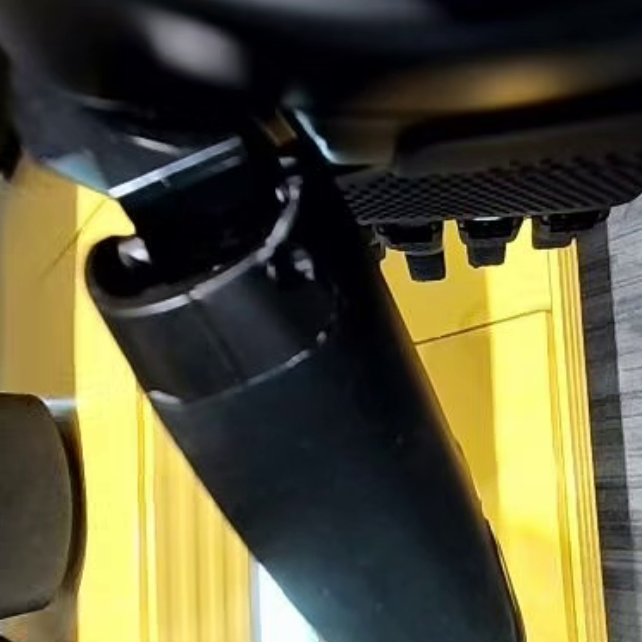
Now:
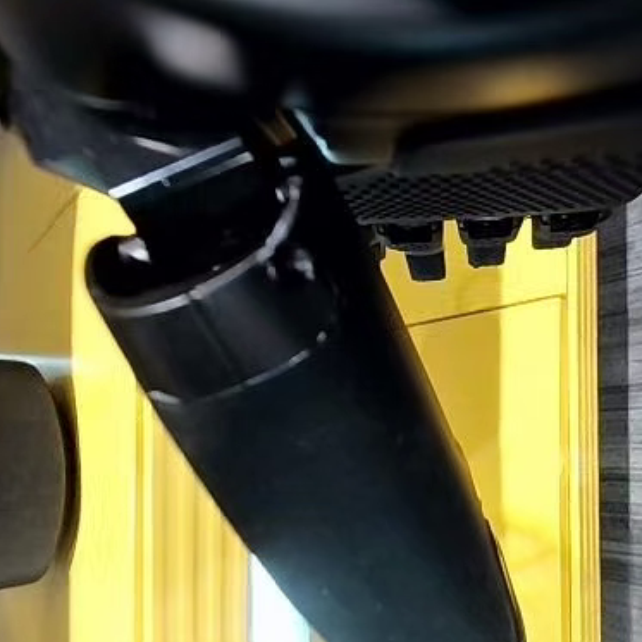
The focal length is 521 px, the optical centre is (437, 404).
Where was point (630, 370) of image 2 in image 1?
[621, 379]
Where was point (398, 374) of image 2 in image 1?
on the gripper
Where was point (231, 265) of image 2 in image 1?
on the gripper
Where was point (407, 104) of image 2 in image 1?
on the gripper
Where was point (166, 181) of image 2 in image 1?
on the gripper
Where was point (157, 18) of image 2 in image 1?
on the gripper
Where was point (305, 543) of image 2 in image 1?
on the gripper
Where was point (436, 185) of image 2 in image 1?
on the gripper
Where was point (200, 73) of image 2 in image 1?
on the gripper
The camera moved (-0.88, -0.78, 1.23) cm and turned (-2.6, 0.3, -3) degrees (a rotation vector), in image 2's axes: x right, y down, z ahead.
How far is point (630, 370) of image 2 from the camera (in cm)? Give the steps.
Same point in image 1: (621, 379)
Lens distortion: small
With the camera's turn undone = (621, 379) rotated by (2.6, -0.3, 3) degrees = (620, 365)
Shift in x = 620 − 630 = -10 px
Pixels from centre = 620 − 437 = 183 px
Depth = (focal length × move right − pixels from centre × move ahead) ÷ shift = (521 × (-0.88) − 183 × 1.23) ÷ (-10) = (-458.48 − 225.09) ÷ (-10) = -683.57 ÷ (-10) = 68.4 cm
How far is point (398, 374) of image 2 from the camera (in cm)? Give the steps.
Same point in image 1: it moves with the camera, so can't triangulate
Estimated depth ≈ 7.3 cm
